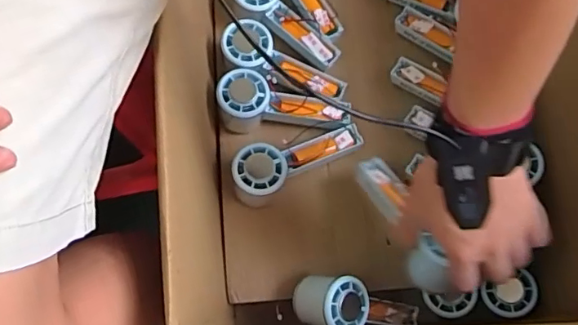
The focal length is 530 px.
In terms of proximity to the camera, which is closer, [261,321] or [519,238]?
[519,238]

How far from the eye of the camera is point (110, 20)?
1.068 ft

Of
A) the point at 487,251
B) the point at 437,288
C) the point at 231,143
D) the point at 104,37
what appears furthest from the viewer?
the point at 231,143

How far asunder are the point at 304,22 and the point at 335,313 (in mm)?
340

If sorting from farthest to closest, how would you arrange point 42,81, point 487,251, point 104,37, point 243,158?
point 243,158 > point 487,251 > point 104,37 > point 42,81

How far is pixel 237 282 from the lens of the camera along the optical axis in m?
0.578

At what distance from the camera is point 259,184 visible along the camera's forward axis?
552 millimetres

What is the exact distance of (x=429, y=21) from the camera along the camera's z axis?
2.070 ft

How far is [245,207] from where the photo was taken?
0.608 meters

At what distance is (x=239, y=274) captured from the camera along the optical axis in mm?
582

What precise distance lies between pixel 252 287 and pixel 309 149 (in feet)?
0.537

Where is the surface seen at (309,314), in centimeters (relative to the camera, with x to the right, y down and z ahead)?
(2.1, 15.3, 53.3)

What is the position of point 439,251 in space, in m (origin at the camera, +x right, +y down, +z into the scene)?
(0.136, 0.081, 0.479)

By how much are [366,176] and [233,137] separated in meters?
0.163

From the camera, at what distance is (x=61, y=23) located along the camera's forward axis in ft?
0.962

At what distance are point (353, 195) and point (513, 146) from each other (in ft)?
0.849

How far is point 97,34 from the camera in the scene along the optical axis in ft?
1.040

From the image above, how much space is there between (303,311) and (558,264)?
0.872 ft

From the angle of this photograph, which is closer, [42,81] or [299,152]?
[42,81]

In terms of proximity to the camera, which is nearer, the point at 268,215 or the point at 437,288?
the point at 437,288

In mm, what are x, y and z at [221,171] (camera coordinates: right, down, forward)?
(-79, 10, 622)

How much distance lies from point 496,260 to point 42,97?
0.359m

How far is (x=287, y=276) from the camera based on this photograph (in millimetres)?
588
